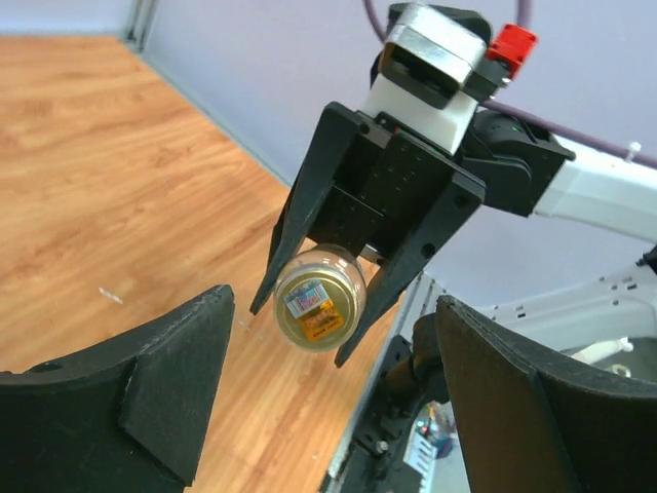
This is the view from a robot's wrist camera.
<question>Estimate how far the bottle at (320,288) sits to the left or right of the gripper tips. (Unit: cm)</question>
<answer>0.6 to the left</answer>
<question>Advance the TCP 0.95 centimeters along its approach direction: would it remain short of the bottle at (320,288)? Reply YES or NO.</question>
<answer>YES</answer>
